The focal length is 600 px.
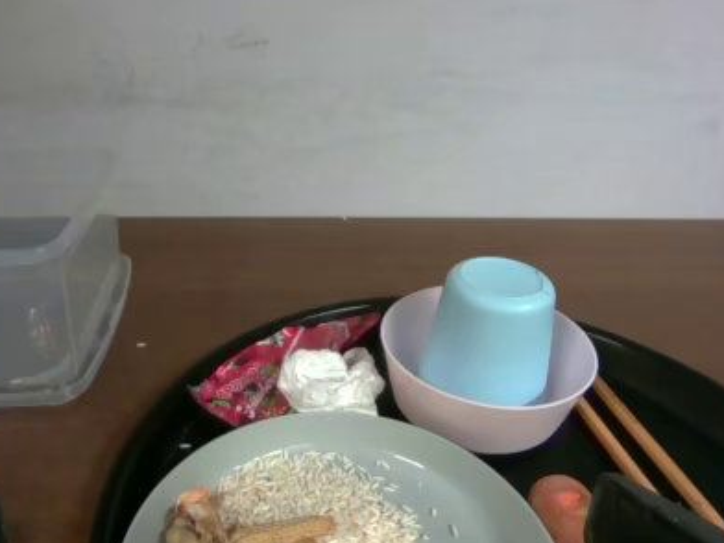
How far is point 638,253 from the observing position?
1.925ft

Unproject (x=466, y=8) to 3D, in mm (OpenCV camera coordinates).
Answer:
(90, -231, 548)

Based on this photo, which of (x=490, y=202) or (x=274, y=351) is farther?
(x=490, y=202)

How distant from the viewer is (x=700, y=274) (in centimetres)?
55.4

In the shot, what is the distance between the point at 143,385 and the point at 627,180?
515 mm

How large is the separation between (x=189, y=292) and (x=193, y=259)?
0.061m

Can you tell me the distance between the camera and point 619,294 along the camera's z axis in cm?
51.3

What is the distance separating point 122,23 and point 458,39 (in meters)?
0.301

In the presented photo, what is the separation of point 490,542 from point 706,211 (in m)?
0.520

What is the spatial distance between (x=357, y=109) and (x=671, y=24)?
0.289 metres

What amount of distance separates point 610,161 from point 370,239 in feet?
0.837

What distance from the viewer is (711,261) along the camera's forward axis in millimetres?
578

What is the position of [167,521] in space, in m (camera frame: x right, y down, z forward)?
(-0.091, 0.117, 0.266)

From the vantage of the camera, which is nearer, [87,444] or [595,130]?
[87,444]

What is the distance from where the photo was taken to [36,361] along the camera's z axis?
1.195 ft

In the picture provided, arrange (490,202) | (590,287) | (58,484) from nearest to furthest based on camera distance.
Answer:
(58,484)
(590,287)
(490,202)

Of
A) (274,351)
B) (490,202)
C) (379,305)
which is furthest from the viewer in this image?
(490,202)

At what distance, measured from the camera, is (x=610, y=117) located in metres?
0.606

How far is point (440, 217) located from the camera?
0.638 m

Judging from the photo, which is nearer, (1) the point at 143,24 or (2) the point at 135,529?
(2) the point at 135,529

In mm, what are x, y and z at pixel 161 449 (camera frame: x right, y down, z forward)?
(-111, 99, 320)

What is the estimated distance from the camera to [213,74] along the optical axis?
1.803 ft

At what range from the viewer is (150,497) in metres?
0.270
